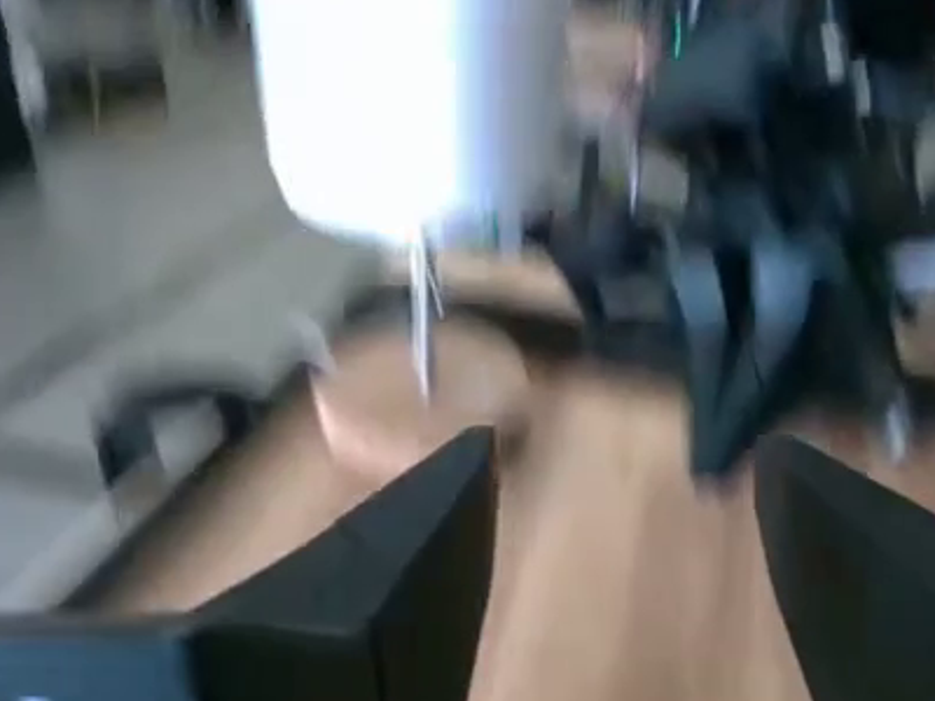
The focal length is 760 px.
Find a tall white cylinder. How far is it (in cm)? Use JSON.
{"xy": [410, 3], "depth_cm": 32.9}
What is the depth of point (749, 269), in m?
0.253
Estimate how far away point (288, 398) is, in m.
0.511
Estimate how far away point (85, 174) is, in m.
3.062
